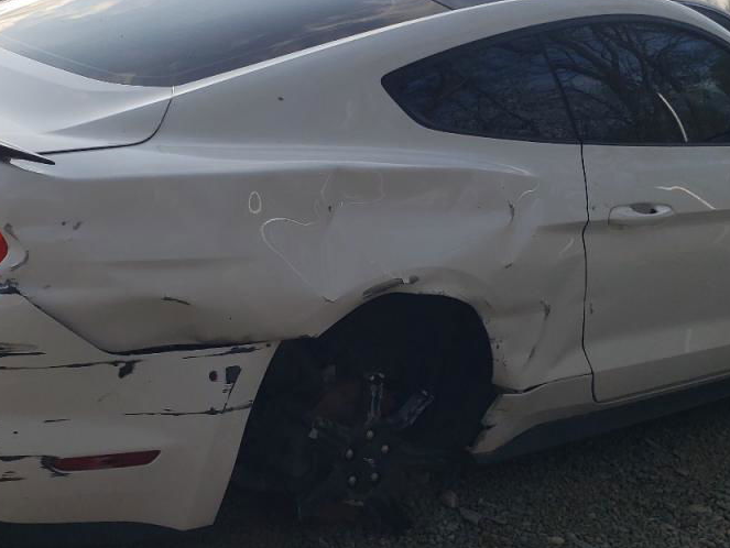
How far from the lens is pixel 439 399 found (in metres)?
3.16

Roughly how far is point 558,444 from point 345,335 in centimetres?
89

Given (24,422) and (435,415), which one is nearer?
(24,422)

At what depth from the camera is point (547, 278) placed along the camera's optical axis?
3050mm

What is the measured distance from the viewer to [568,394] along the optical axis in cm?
327

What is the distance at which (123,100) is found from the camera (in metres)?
2.55

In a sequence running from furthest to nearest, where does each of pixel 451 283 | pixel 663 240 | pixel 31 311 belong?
pixel 663 240
pixel 451 283
pixel 31 311

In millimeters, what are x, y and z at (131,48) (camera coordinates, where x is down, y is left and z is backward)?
(-569, 590, -2853)

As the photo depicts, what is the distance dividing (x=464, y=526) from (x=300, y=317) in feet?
3.70

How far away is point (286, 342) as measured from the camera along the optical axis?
259cm

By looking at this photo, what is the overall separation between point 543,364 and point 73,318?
1.43 metres

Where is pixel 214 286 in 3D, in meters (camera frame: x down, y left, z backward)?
(0.03, 0.31, -2.33)

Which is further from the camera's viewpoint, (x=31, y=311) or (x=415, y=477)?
(x=415, y=477)

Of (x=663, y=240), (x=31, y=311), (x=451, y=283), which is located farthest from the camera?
(x=663, y=240)

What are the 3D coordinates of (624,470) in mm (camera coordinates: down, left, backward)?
(650, -859, -3785)

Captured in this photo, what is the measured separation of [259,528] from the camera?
3.12 meters

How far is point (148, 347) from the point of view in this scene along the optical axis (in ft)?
7.56

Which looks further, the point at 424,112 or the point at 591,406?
the point at 591,406

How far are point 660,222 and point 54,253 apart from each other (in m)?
1.89

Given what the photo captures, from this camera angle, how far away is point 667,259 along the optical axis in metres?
3.41

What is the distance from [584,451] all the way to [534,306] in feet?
3.33

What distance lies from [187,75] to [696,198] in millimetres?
1646

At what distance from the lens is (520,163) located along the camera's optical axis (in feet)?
9.86
